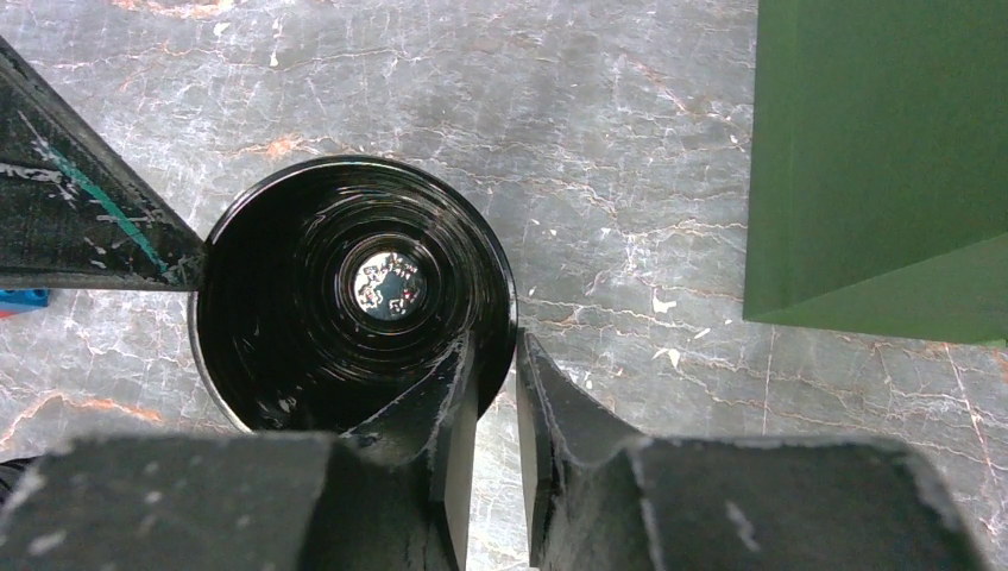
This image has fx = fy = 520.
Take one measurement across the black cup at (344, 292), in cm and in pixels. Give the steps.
Physical size ≈ 8.5 cm
Edge pixels: (189, 313), (510, 271)
Size in the image = sqrt((510 - 189)^2 + (313 - 271)^2) = 324 px
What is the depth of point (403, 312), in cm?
17.6
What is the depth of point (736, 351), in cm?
24.0
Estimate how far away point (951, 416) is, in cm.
22.2
